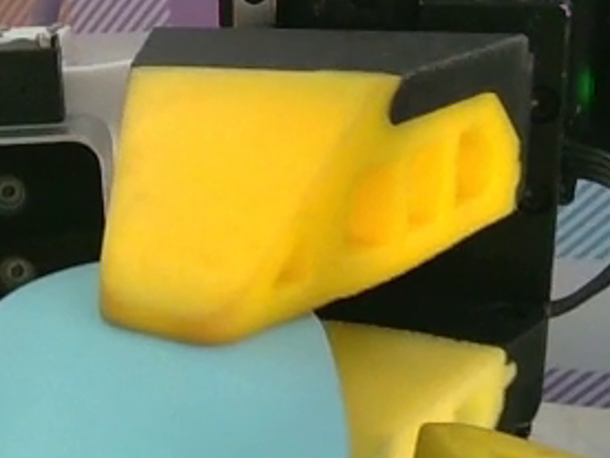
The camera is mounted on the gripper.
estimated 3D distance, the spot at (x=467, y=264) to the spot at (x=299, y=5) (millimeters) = 55
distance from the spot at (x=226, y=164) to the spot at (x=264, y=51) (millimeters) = 20
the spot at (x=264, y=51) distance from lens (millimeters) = 107
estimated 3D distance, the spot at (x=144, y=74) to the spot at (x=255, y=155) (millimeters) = 19
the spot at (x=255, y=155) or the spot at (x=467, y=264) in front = spot at (x=255, y=155)
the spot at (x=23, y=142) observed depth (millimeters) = 165
